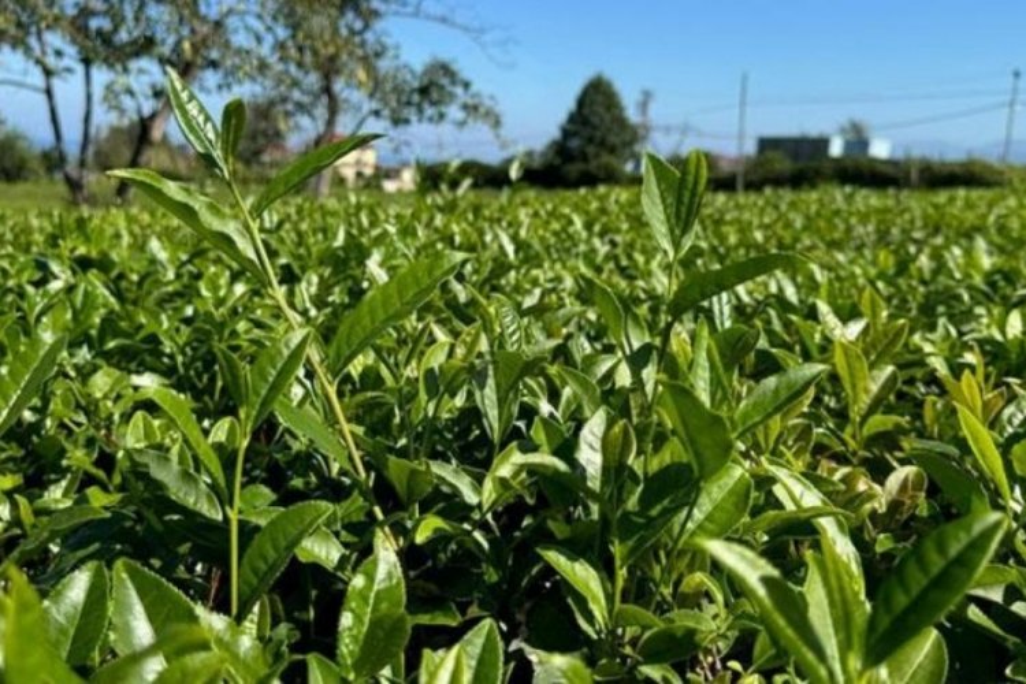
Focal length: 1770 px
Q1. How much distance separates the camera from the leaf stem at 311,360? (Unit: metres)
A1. About 0.823 metres.

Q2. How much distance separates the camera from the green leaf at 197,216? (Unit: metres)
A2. About 0.773 metres.

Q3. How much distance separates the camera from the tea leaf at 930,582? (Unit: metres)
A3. About 0.590 metres.

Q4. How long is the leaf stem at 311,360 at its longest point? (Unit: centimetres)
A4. Around 18.5 centimetres long.

